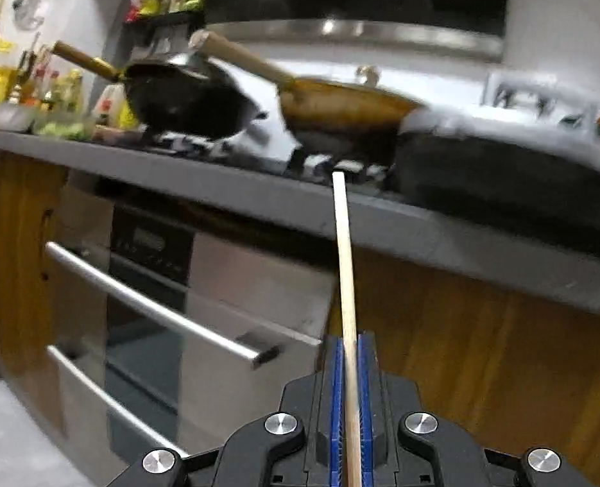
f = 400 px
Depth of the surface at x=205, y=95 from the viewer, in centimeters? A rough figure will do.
83 cm
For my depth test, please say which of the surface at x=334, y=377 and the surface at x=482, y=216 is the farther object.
The surface at x=482, y=216
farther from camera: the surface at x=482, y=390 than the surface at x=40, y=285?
No
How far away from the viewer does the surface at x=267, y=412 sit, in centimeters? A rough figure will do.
46 cm
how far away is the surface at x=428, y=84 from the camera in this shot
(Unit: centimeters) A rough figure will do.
89 cm
